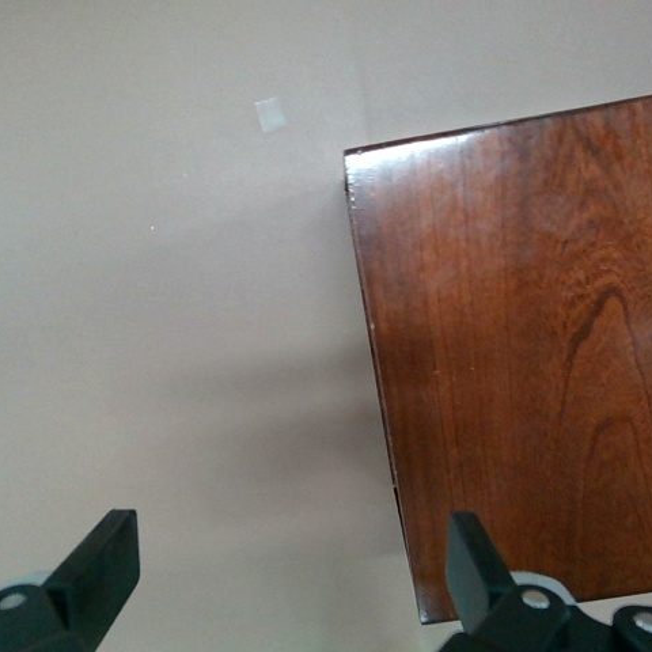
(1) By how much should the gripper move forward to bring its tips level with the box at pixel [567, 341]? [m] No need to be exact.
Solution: 0.18 metres
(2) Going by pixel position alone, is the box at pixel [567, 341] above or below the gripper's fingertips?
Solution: above
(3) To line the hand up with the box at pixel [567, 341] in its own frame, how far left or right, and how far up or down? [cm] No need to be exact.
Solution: right by 17 centimetres and up by 4 centimetres
